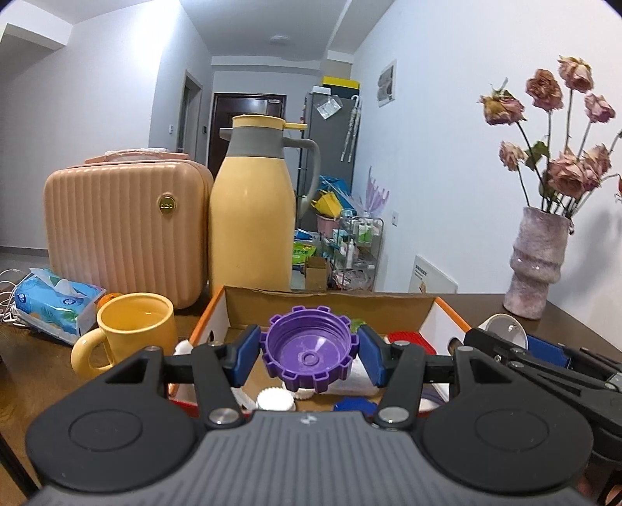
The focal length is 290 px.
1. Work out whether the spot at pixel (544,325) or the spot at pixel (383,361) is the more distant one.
The spot at pixel (544,325)
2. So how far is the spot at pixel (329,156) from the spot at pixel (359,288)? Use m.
1.45 m
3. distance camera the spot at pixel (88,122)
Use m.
1.94 m
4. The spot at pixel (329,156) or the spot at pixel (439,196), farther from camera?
The spot at pixel (329,156)
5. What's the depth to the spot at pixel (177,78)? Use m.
2.46 m
